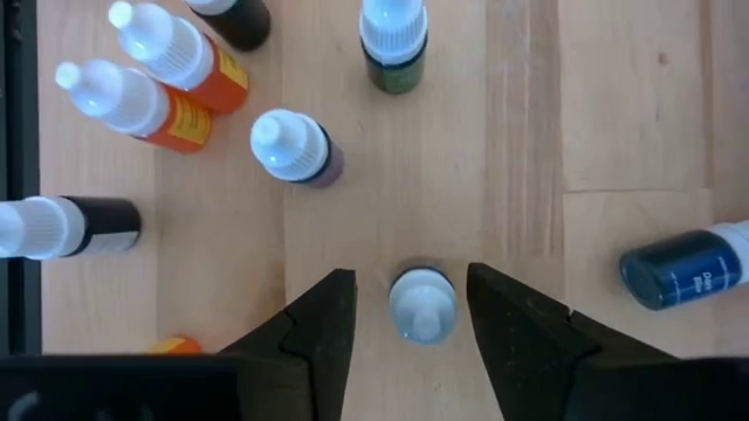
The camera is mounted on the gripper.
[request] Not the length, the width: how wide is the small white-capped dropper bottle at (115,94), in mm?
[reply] 16 millimetres.
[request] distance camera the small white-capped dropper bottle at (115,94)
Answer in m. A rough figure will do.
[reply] 0.09 metres.
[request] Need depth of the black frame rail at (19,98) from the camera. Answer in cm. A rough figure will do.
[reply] 14 centimetres.
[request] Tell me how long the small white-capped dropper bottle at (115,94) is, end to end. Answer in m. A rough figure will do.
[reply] 0.04 metres.
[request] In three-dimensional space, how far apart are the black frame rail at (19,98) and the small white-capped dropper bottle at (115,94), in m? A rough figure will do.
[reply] 0.08 metres.
